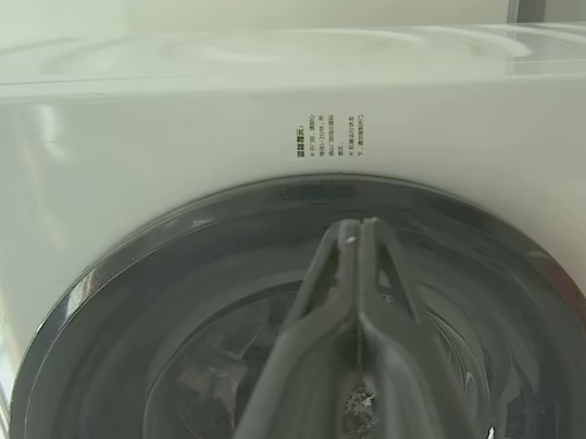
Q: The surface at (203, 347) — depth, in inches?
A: Approximately 18.8 inches
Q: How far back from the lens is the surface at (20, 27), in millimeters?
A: Approximately 953 millimeters
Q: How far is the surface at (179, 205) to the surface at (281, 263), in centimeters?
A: Approximately 8.6 centimeters
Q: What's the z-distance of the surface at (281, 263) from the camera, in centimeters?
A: Approximately 42.6 centimeters
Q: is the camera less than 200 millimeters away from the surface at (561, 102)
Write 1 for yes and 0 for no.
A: 0
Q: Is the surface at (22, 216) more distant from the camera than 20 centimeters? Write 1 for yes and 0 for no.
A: 1
